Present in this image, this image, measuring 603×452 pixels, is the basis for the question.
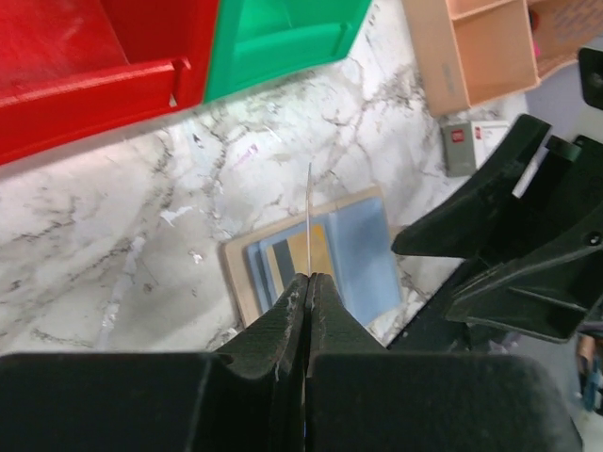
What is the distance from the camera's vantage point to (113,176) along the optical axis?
0.202 meters

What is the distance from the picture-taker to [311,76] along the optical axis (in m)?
0.296

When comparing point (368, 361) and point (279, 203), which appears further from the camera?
point (279, 203)

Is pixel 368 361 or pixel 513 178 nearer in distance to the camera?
pixel 368 361

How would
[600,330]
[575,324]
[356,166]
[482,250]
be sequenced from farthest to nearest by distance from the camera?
[600,330] > [356,166] > [482,250] > [575,324]

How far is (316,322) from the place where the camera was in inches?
3.75

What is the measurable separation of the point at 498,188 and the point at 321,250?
12.3 cm

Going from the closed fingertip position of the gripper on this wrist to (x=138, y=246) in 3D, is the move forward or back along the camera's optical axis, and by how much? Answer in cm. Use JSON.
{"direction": "forward", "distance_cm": 6.0}

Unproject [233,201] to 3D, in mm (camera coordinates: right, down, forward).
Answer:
(-40, -14, 247)

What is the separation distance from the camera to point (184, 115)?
8.97 inches

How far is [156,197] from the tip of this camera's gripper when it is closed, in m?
0.109

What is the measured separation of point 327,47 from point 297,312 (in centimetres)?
20.0

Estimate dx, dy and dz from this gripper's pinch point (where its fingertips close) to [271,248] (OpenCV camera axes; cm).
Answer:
(-2.2, -0.7, 10.2)

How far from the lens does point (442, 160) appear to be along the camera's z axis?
1.402 feet

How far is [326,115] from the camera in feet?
1.002

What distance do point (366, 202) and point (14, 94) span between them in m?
0.233

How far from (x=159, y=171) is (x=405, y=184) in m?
0.233

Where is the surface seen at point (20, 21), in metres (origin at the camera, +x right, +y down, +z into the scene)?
(-0.115, -0.084, 0.177)

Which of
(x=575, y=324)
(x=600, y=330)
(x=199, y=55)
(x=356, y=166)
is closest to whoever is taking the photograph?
(x=199, y=55)

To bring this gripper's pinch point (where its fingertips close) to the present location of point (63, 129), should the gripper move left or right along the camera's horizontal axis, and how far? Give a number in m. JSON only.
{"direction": "left", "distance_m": 0.091}

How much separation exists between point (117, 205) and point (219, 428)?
0.615ft

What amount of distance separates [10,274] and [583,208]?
0.284 meters

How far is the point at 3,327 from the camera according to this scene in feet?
0.563

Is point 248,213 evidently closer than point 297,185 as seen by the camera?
Yes

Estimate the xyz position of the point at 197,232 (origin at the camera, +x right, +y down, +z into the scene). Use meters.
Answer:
(-0.057, 0.003, 0.231)

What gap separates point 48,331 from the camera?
0.182 metres

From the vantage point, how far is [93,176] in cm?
19.6
